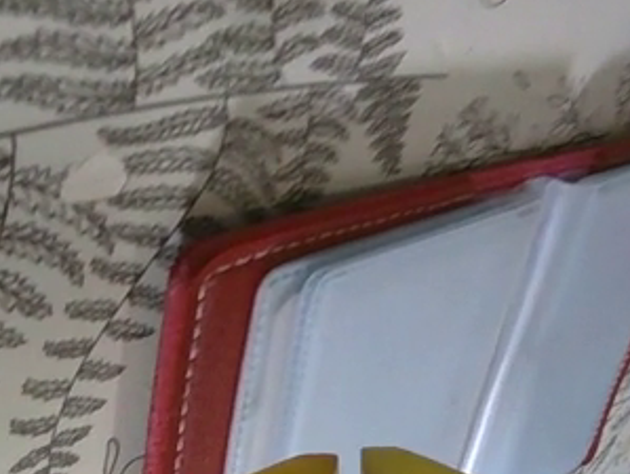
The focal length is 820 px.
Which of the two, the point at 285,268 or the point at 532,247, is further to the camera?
the point at 532,247

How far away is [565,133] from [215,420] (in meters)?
0.089

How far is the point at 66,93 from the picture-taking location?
0.264ft

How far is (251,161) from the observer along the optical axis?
10.2 centimetres

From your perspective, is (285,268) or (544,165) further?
(544,165)

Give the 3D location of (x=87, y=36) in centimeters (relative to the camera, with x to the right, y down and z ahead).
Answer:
(-2.2, -1.9, 7.9)

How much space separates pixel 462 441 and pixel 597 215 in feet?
0.172

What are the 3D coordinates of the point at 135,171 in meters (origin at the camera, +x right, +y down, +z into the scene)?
(-0.020, -0.007, 0.091)

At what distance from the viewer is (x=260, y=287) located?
0.103m

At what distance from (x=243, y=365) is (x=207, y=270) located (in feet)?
0.055

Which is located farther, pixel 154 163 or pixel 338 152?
pixel 338 152

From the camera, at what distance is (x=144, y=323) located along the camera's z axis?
10.2 cm

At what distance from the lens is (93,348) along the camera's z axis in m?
0.099

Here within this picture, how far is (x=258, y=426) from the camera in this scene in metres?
0.115

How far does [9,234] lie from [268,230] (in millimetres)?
32

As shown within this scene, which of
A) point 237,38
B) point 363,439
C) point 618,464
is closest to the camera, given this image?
point 237,38

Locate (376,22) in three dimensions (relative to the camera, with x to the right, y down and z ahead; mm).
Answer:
(8, -28, 106)

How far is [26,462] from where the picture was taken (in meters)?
0.100

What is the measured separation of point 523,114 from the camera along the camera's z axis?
142mm

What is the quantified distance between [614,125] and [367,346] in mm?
83

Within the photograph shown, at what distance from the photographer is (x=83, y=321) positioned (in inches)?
3.77

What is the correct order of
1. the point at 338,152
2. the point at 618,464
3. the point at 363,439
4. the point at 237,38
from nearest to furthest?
1. the point at 237,38
2. the point at 338,152
3. the point at 363,439
4. the point at 618,464

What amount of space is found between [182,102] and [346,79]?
0.084 ft
